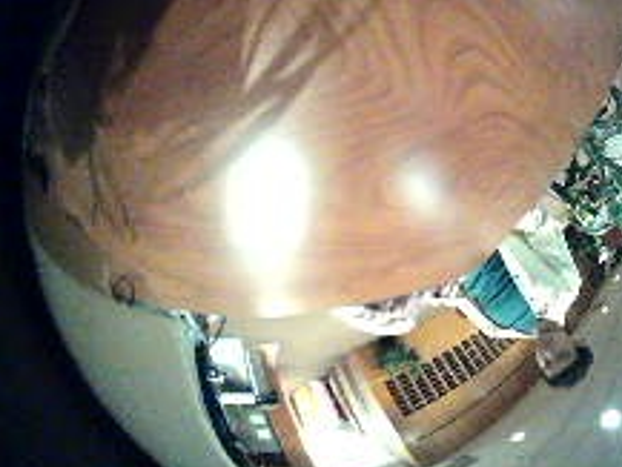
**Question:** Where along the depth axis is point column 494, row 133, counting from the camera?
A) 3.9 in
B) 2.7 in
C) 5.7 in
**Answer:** A)

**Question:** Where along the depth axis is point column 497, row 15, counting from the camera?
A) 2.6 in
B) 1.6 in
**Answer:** B)

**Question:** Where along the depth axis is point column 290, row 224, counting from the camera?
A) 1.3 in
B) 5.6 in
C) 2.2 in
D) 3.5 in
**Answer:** B)

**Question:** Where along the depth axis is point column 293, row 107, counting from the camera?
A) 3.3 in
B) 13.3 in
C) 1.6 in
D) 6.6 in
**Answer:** A)

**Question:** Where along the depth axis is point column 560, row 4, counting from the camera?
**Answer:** 0.5 in

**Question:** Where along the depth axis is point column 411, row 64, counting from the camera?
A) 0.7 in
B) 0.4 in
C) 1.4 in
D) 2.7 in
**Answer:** D)

